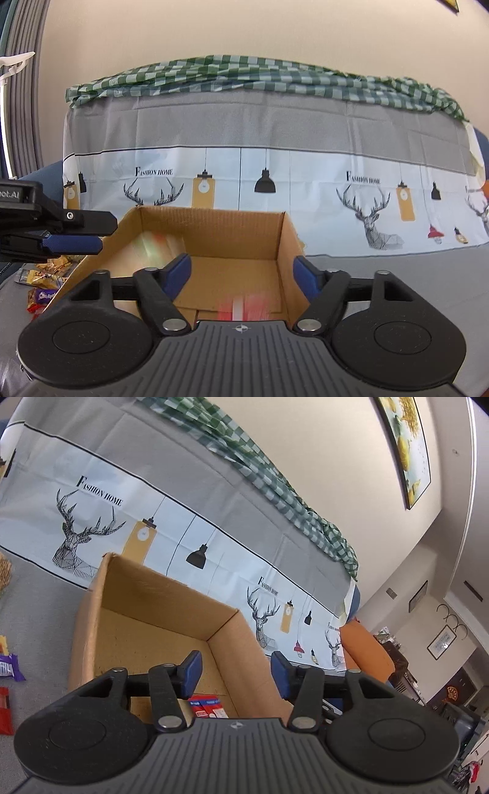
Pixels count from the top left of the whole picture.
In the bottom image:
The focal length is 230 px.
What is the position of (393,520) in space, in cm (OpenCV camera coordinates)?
(112.8, -58.6, 129.2)

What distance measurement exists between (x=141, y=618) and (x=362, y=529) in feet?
4.363

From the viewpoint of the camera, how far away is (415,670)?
299.6 centimetres

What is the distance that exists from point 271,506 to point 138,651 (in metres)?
0.590

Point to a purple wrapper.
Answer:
[8, 667]

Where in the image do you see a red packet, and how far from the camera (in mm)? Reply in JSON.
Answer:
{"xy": [208, 708], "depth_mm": 340}

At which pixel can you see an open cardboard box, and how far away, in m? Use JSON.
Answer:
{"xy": [89, 617], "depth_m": 0.189}

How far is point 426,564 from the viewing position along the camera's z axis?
7.657ft

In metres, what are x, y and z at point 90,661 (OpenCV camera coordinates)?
(-0.119, 0.049, 0.150)

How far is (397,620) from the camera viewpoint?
2.994 meters

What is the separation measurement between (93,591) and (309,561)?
84.6 centimetres

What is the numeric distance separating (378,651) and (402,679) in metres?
2.111

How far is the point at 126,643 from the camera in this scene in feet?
1.052

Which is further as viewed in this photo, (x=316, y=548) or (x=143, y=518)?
(x=316, y=548)

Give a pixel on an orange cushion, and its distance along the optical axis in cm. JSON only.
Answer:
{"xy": [364, 651], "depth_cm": 121.1}

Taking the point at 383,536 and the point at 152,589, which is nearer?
the point at 152,589

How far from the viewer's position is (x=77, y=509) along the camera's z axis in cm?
37.2

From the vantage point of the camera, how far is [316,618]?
3.440ft

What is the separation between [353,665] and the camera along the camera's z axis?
113.2cm

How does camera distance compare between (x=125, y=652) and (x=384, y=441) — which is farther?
(x=384, y=441)

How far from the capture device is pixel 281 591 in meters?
0.843
